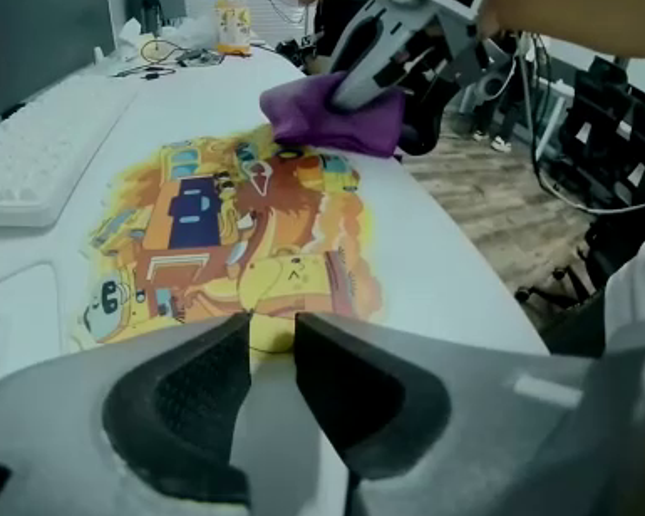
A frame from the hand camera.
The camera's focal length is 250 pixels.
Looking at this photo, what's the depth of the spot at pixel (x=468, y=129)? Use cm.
~240 centimeters
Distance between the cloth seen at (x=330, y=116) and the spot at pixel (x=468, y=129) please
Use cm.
~295 centimeters
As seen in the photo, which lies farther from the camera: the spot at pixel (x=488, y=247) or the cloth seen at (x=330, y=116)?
the spot at pixel (x=488, y=247)
